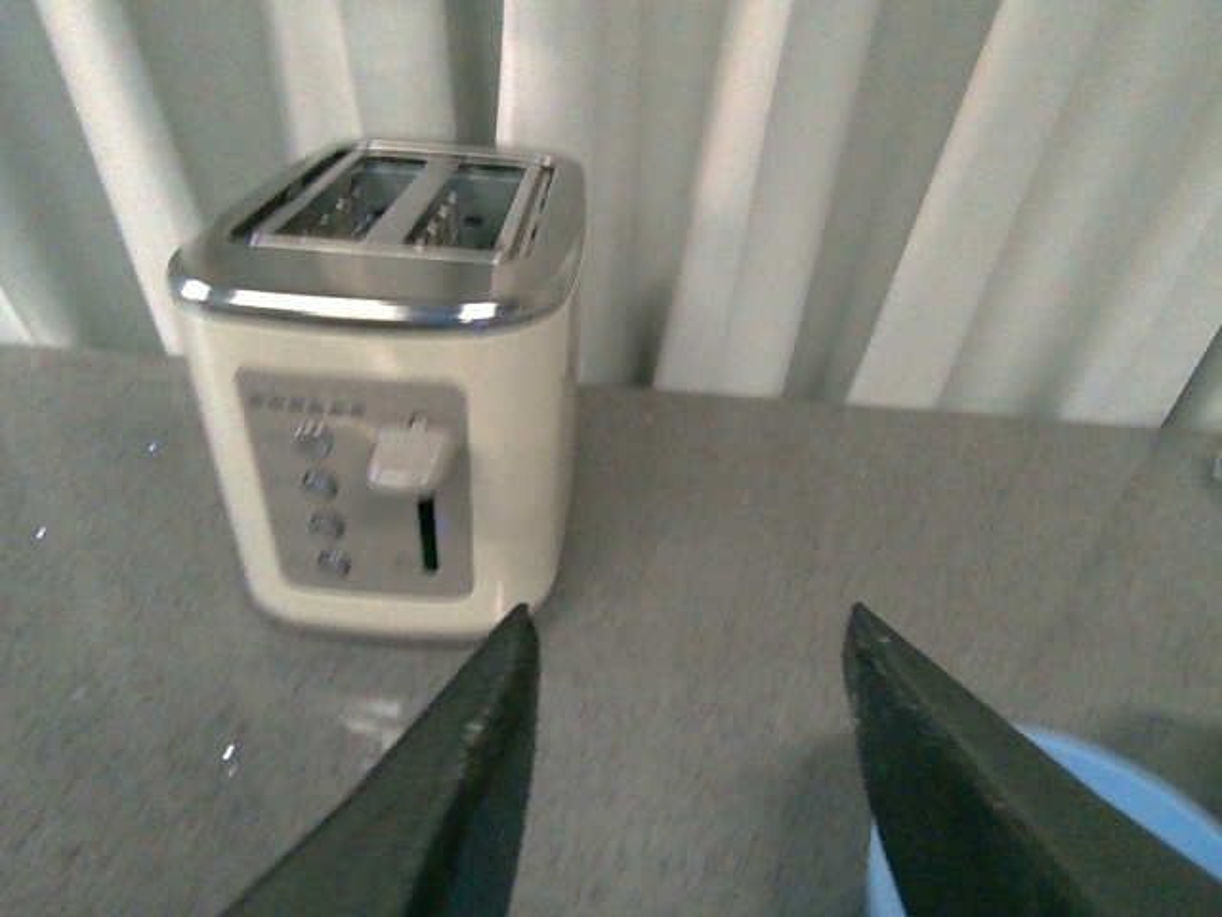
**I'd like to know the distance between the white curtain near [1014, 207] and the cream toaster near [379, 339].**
It's about 45.9 cm.

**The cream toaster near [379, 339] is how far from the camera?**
Maybe 25.8 cm.

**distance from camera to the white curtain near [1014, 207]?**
Somewhere near 51.6 cm.

